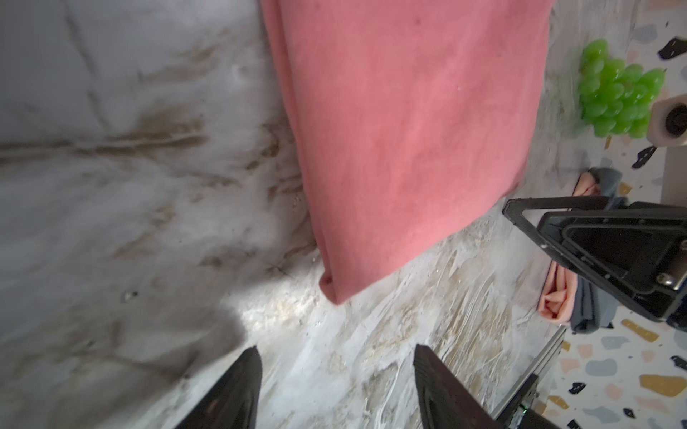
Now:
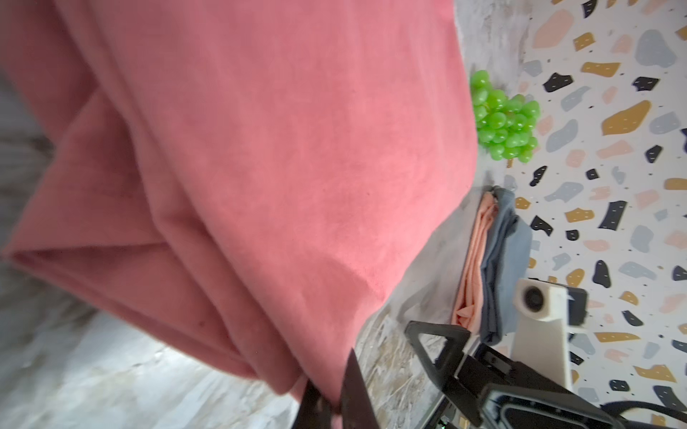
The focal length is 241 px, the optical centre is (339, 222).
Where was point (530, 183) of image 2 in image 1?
[633, 166]
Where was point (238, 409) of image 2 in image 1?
[396, 332]
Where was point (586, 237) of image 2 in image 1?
out of view
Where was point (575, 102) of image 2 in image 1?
out of view
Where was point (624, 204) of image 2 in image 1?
out of view
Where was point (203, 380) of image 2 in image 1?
[383, 300]
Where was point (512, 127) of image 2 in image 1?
[629, 98]
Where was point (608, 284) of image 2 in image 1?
out of view
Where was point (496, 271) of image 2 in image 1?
hidden
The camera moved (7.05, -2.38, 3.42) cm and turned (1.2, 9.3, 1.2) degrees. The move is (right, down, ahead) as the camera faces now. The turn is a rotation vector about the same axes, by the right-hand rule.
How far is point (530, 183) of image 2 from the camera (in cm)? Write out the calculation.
Match in image 1: (633, 166)
Lens distortion: small
Without the rotation = (633, 166) rotated by (-1.2, -9.3, -1.2) degrees = (549, 175)
Disparity in x = 549 - 530 = 19 px
Pixels from centre = 549 - 339 = 210 px
Depth = (focal length * move right - pixels from centre * move ahead) / disparity = (241 * 7.05 - 210 * 3.42) / 19 = (1699.05 - 718.2) / 19 = 980.85 / 19 = 51.6 cm
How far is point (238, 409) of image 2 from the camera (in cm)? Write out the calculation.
Match in image 1: (396, 332)
Lens distortion: small, but non-square pixels can throw off triangulation
Depth: about 13.5 cm
